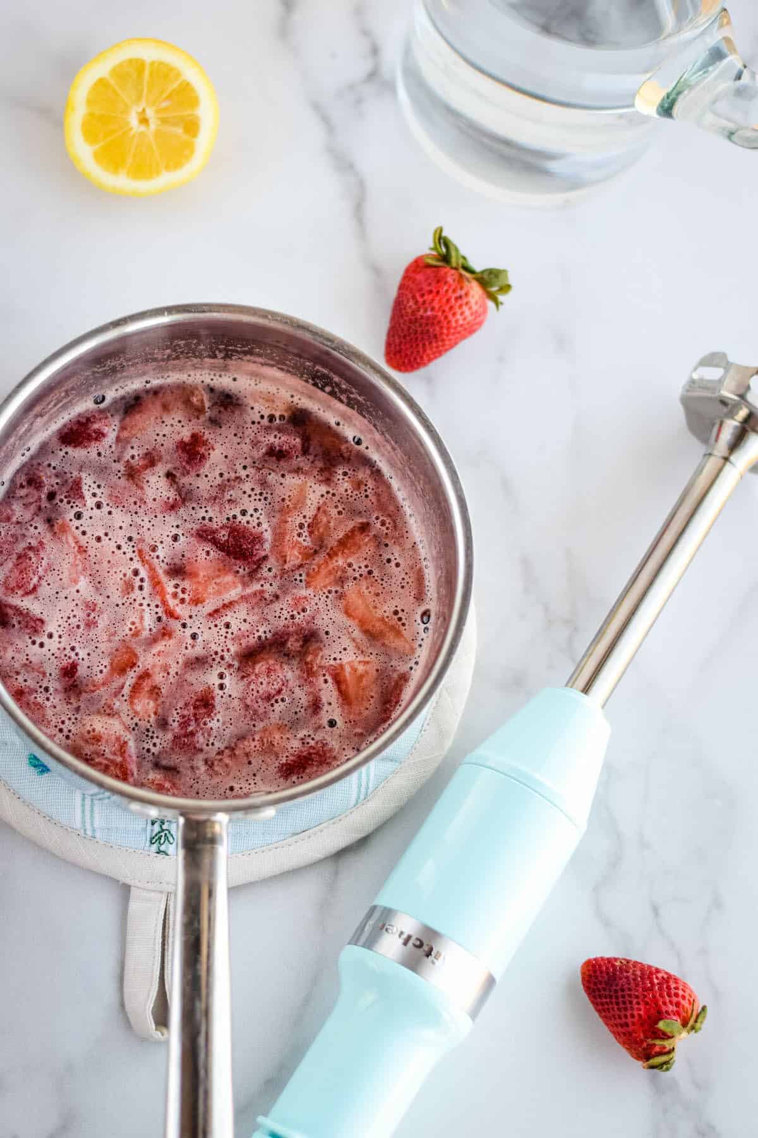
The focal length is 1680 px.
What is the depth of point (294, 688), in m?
0.609
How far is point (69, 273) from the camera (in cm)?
67.1
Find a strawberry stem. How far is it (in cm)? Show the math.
Location: (465, 267)
Endpoints: (432, 244), (507, 293)
Apparent span = √((507 - 432)² + (293 - 244)²) = 90 px
True span ≈ 3.6 cm
Depth = focal length · true span / apparent span = 1680 · 3.6 / 90 = 67.2 cm
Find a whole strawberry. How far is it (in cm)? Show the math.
Location: (439, 304)
Endpoints: (390, 365), (470, 264)
Apparent span = √((470 - 390)² + (365 - 264)²) = 129 px
True span ≈ 5.1 cm
Depth = focal length · true span / apparent span = 1680 · 5.1 / 129 = 66.4 cm
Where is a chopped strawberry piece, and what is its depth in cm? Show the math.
Location: (160, 409)
Endpoints: (119, 428), (203, 392)
Apparent span = √((203 - 119)² + (428 - 392)²) = 91 px
True span ≈ 3.4 cm
Depth = focal length · true span / apparent span = 1680 · 3.4 / 91 = 62.8 cm
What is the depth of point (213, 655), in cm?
61.1
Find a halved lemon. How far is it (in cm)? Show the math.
Location: (141, 117)
Endpoints: (90, 180), (191, 56)
Apparent span = √((191 - 90)² + (180 - 56)²) = 160 px
True span ≈ 6.3 cm
Depth = focal length · true span / apparent span = 1680 · 6.3 / 160 = 66.2 cm
